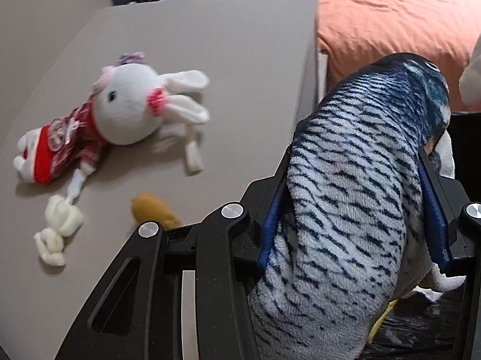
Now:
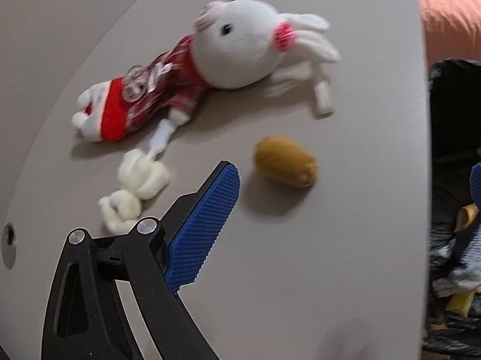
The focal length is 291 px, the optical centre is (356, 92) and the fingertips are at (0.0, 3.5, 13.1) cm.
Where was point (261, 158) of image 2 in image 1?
[135, 213]
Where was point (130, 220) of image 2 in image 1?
[55, 253]
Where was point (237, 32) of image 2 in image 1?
[120, 98]
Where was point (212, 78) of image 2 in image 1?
[108, 136]
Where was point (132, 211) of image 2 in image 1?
[56, 246]
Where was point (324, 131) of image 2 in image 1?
[192, 187]
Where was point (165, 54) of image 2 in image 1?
[77, 109]
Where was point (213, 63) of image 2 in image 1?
[106, 125]
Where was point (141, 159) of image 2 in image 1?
[60, 204]
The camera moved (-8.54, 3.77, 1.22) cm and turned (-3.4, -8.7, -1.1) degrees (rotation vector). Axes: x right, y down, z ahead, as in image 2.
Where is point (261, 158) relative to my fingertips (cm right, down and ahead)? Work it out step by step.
Same point in image 1: (135, 213)
Lens distortion: too large to triangulate
Depth ≈ 18.3 cm
Right of the camera ≈ -6.3 cm
Down from the camera ≈ 4.5 cm
From the fingertips = (right, down, depth) - fingertips = (-6.3, 4.5, 18.3) - (0.0, 3.5, 13.1) = (-6.3, 1.0, 5.2) cm
Between the fingers? no
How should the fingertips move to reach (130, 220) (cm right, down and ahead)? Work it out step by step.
Same point in image 1: (55, 253)
Lens distortion: too large to triangulate
Depth ≈ 15.5 cm
Right of the camera ≈ -17.3 cm
Down from the camera ≈ 9.9 cm
From the fingertips = (right, down, depth) - fingertips = (-17.3, 9.9, 15.5) - (0.0, 3.5, 13.1) = (-17.3, 6.4, 2.4) cm
Between the fingers? no
